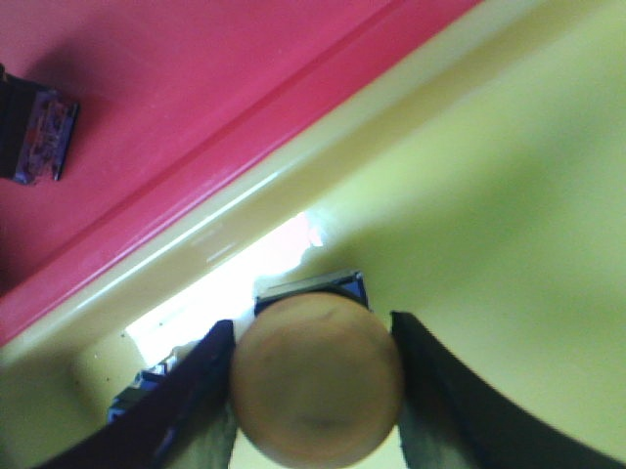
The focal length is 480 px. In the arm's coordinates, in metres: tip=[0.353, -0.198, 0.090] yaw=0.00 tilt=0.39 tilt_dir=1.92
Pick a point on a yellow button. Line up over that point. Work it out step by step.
Yellow button: at (319, 387)
Spot straight below the gripper: (322, 355)
Gap right in the image ≈ 0.002 m
Gap up in the image ≈ 0.000 m
Image right, in the arm's axes = (cos(yaw), sin(yaw)) = (cos(0.00), sin(0.00)) = (1.000, 0.000)
Image up, in the arm's axes = (-sin(yaw), cos(yaw)) = (0.000, 1.000)
Move = gap right × image right + gap up × image up = 0.002 × (1.000, 0.000) + 0.000 × (0.000, 1.000) = (0.002, 0.000) m
New position = tip + move = (0.353, -0.198) + (0.002, 0.000) = (0.355, -0.198) m
Distance to move = √(0.002² + 0.000²) = 0.002 m
Already lined up (within 0.02 m)? 0.002 < 0.02, so yes
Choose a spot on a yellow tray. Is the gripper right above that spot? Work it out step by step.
Yellow tray: at (509, 194)
Spot straight below the gripper: (322, 355)
Gap right in the image ≈ 0.061 m
Gap up in the image ≈ 0.042 m
Image right, in the arm's axes = (cos(yaw), sin(yaw)) = (cos(0.00), sin(0.00)) = (1.000, 0.000)
Image up, in the arm's axes = (-sin(yaw), cos(yaw)) = (0.000, 1.000)
Move = gap right × image right + gap up × image up = 0.061 × (1.000, 0.000) + 0.042 × (0.000, 1.000) = (0.061, 0.042) m
New position = tip + move = (0.353, -0.198) + (0.061, 0.042) = (0.414, -0.156) m
Distance to move = √(0.061² + 0.042²) = 0.074 m
Lined up (within 0.02 m)? 0.074 ≥ 0.02, so no
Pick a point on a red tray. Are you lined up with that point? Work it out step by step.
Red tray: at (195, 98)
Spot straight below the gripper: (322, 355)
Gap right in the image ≈ -0.058 m
Gap up in the image ≈ 0.083 m
Image right, in the arm's axes = (cos(yaw), sin(yaw)) = (cos(0.00), sin(0.00)) = (1.000, 0.000)
Image up, in the arm's axes = (-sin(yaw), cos(yaw)) = (0.000, 1.000)
Move = gap right × image right + gap up × image up = -0.058 × (1.000, 0.000) + 0.083 × (0.000, 1.000) = (-0.058, 0.083) m
New position = tip + move = (0.353, -0.198) + (-0.058, 0.083) = (0.295, -0.115) m
Distance to move = √((-0.058)² + 0.083²) = 0.101 m
Lined up (within 0.02 m)? 0.101 ≥ 0.02, so no
